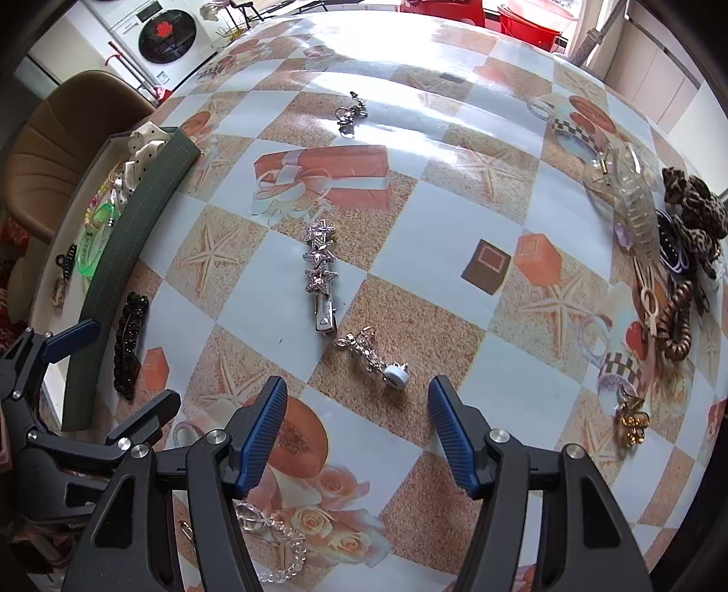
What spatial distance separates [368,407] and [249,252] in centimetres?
11.1

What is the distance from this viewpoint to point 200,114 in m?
0.210

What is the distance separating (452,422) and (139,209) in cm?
24.8

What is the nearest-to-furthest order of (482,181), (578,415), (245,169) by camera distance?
(578,415)
(482,181)
(245,169)

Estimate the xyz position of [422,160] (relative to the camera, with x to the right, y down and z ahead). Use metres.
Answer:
(0.041, -0.093, 0.151)

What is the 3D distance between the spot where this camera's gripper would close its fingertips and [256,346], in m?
0.060

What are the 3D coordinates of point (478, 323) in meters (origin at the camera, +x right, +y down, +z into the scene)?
(0.059, 0.006, 0.127)

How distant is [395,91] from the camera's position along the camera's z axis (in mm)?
167

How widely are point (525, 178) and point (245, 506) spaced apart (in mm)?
261

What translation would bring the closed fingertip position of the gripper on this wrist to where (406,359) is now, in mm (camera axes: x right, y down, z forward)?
(23, -14, 1)

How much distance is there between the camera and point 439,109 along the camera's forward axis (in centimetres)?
15.8

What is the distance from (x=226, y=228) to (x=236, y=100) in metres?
0.163

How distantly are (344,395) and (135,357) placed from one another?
0.523 ft

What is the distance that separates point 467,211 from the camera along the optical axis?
13.9cm

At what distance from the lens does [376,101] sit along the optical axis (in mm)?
168

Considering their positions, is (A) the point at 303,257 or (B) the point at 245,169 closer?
(A) the point at 303,257

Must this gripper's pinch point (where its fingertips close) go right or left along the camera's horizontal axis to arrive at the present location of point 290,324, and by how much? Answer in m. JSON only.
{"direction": "left", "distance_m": 0.036}

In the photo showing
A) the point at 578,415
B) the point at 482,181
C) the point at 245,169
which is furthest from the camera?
the point at 245,169

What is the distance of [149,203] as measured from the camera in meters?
0.168

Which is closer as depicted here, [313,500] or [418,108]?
[313,500]

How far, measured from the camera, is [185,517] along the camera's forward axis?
12.9cm

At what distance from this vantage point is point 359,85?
175 mm

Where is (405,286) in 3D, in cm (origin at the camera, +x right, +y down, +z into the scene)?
(2.4, -1.2, 13.7)

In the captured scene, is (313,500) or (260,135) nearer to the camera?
(313,500)

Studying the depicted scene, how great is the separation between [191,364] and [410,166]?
18.0 cm

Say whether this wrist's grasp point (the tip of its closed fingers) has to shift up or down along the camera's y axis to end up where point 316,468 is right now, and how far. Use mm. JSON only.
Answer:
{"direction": "down", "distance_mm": 43}

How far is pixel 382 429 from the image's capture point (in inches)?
4.93
